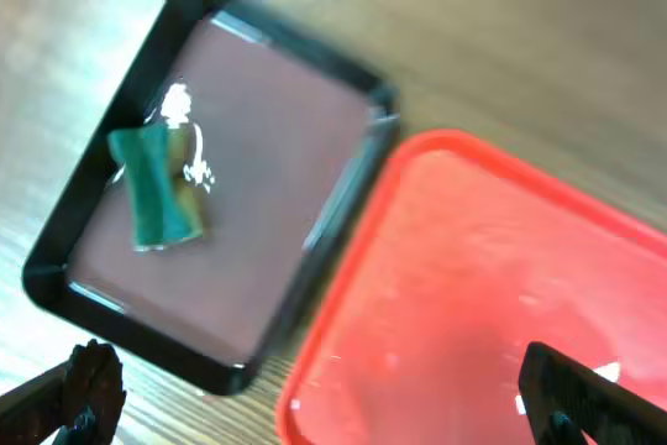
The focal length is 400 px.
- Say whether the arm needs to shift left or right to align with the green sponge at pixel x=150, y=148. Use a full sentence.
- To line up with the green sponge at pixel x=150, y=148, the gripper must shift left.
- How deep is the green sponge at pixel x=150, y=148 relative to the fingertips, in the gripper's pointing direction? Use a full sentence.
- To be level with the green sponge at pixel x=150, y=148, the gripper must still advance 8.7 inches.
